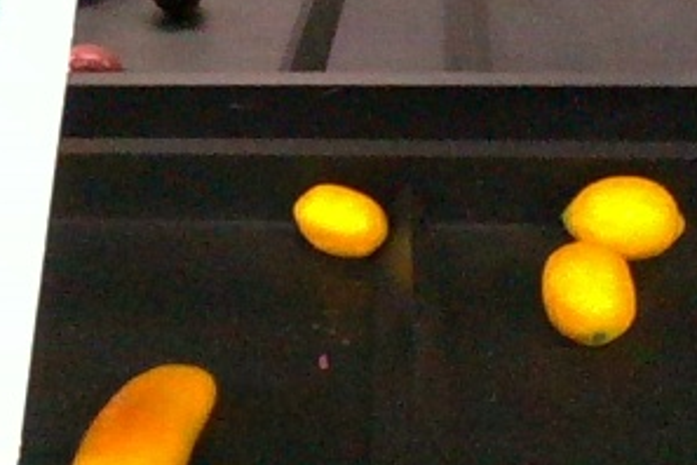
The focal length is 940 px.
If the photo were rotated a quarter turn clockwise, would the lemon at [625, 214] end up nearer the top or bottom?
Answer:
bottom
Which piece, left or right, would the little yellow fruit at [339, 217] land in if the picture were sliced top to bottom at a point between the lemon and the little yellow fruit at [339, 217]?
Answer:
left
